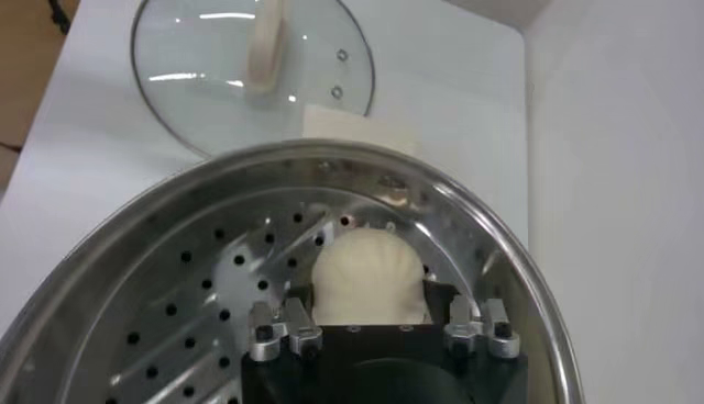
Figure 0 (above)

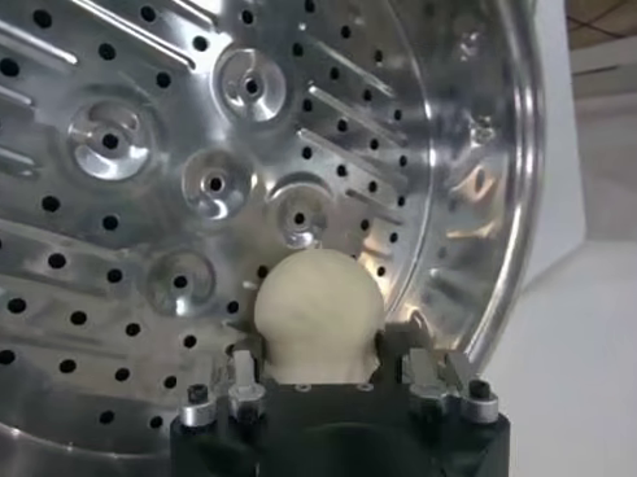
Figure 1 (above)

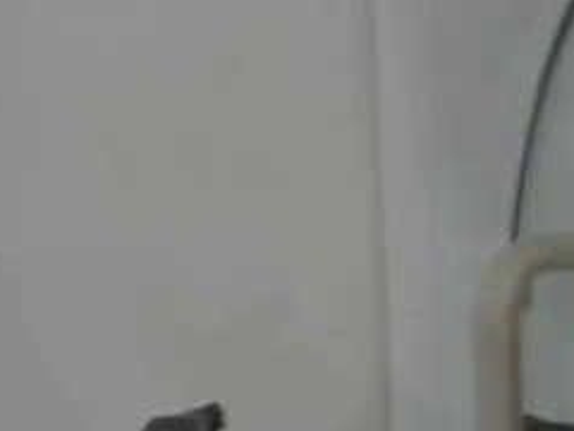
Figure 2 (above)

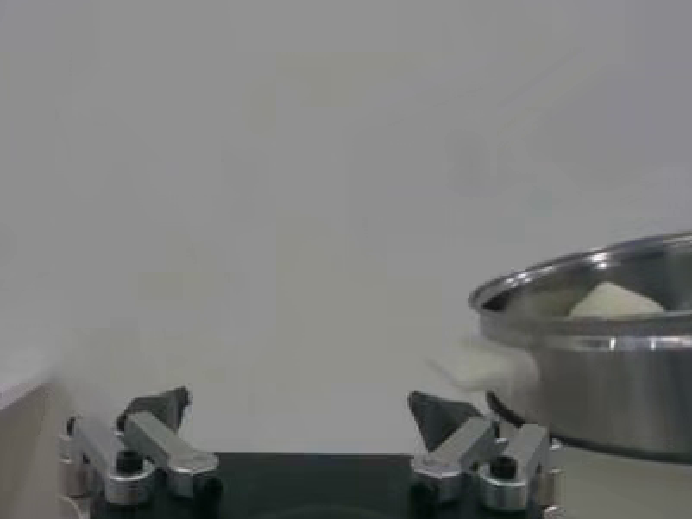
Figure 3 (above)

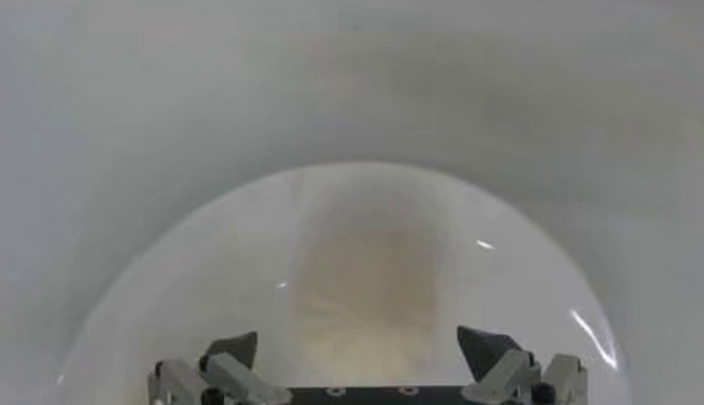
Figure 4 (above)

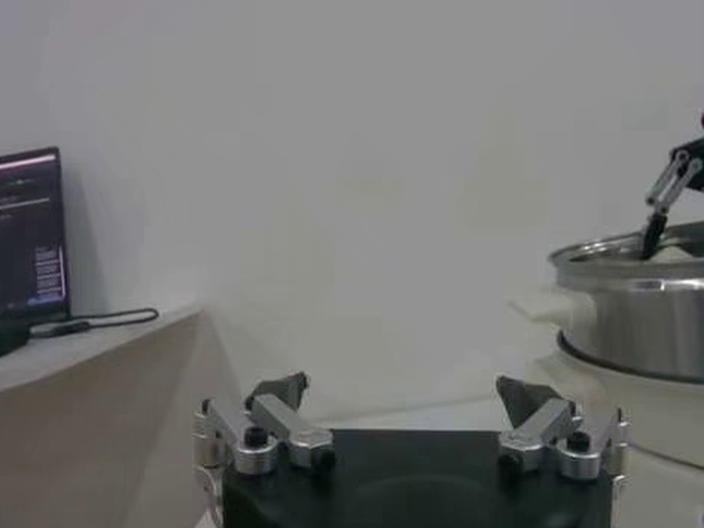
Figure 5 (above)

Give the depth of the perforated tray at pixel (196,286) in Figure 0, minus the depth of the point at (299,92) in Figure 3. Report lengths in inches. -17.1in.
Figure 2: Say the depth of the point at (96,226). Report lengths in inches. Approximately 21.8in.
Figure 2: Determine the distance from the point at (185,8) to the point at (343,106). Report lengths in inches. Approximately 5.2in.
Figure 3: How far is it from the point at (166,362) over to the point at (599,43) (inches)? Approximately 24.8in.
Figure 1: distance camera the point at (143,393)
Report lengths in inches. Approximately 8.1in.
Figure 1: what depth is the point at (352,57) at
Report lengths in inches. Approximately 9.5in.
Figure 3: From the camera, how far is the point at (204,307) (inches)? Approximately 26.4in.
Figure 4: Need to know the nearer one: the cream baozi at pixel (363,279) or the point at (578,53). The cream baozi at pixel (363,279).
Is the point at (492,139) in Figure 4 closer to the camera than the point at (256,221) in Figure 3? Yes.
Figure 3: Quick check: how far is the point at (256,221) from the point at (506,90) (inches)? Approximately 12.9in.
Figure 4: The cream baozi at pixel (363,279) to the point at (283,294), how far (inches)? Approximately 1.7in.
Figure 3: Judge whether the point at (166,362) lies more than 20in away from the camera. Yes.
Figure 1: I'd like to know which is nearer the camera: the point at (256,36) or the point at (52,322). The point at (52,322).
